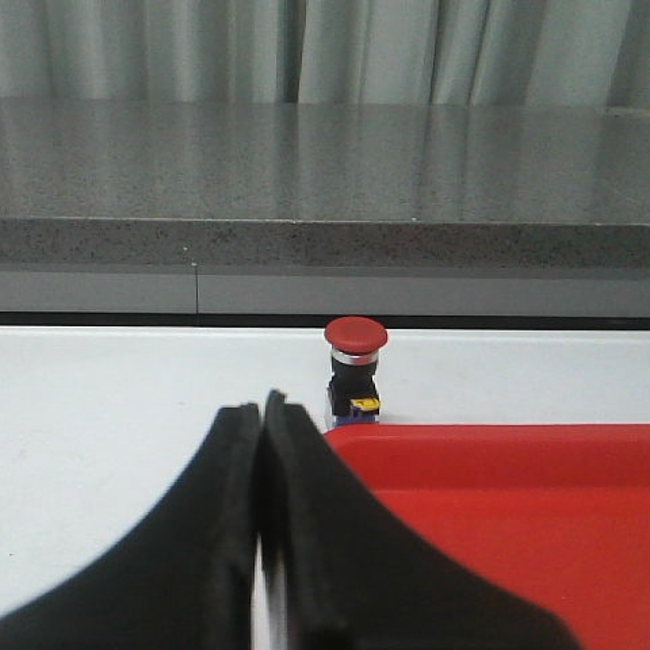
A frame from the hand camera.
distance camera the round red cap
(Unit: millimeters)
397 mm
Edge to edge, how wide is the round red cap in millimeters?
36 mm
